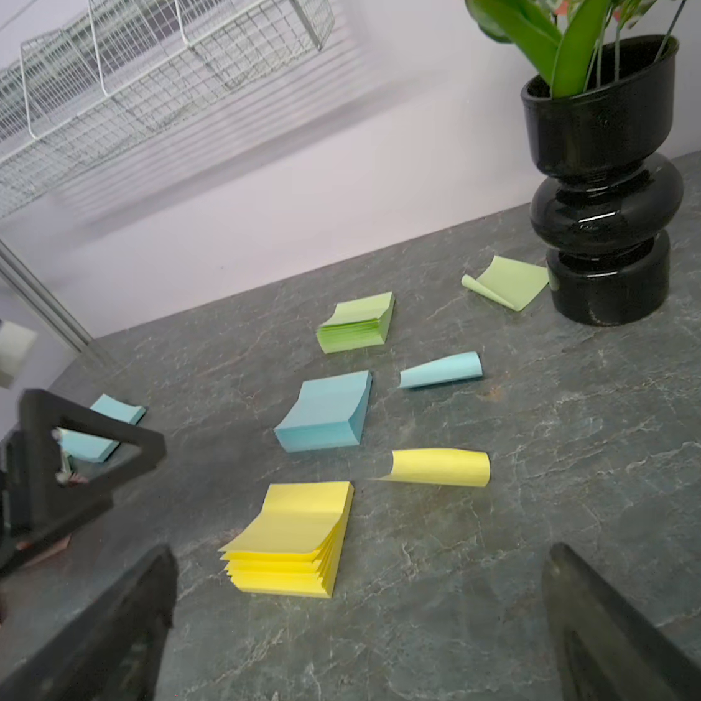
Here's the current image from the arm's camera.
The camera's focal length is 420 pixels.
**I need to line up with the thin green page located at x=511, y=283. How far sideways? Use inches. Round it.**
Just about 6 in to the right.

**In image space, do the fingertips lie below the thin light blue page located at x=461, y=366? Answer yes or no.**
Yes.

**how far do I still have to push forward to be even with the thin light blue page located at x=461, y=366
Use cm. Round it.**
Around 26 cm to go.

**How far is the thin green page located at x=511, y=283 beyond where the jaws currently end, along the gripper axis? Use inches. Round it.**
Looks like 14 in.

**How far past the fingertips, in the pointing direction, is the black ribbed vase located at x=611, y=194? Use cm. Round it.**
Approximately 25 cm.

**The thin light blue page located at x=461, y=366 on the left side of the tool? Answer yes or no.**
no

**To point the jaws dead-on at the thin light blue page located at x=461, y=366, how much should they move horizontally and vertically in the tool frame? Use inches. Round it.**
It's 4 in to the right and 4 in down.

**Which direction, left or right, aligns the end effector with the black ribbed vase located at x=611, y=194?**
The black ribbed vase located at x=611, y=194? right.

